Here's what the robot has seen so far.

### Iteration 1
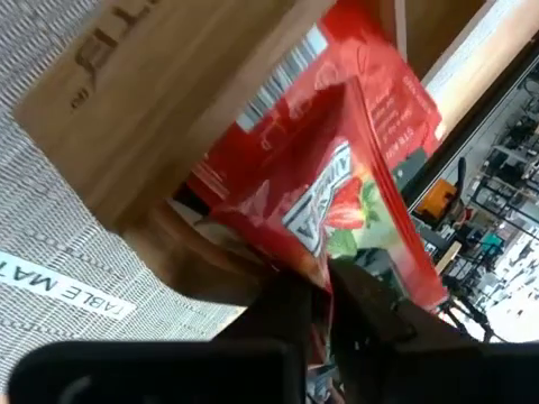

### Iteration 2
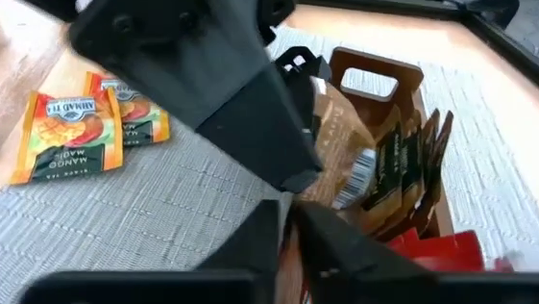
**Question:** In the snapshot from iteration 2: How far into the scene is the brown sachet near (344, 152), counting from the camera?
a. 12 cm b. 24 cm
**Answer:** a

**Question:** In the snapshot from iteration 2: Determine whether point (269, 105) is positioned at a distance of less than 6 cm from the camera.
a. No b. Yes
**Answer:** a

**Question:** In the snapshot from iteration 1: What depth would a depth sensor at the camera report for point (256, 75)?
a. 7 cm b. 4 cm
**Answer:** a

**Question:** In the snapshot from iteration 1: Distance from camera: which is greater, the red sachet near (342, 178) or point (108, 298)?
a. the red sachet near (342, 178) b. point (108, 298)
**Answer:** b

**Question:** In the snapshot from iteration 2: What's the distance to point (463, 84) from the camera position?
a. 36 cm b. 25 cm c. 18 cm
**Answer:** a

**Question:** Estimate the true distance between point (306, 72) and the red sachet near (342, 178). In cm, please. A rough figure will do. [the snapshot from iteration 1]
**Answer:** 3 cm

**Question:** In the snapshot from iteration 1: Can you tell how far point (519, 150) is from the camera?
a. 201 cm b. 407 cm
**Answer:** b

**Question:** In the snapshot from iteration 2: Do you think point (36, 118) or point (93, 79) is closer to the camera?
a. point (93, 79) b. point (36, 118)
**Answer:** b

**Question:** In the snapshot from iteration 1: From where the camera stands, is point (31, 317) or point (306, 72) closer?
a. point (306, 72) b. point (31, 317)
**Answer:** a

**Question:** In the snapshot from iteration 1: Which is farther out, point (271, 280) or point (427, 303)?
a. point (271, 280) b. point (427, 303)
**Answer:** b

